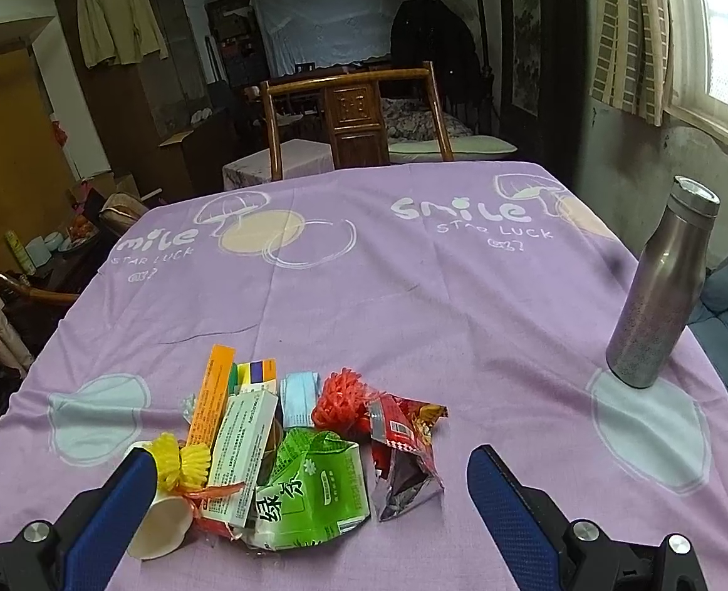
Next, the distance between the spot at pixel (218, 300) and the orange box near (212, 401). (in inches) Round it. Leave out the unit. 10
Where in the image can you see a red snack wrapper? (403, 448)
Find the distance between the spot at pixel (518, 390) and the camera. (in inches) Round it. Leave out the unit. 14
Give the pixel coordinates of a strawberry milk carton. Not in frame.
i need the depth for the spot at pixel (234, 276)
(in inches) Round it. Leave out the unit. 22
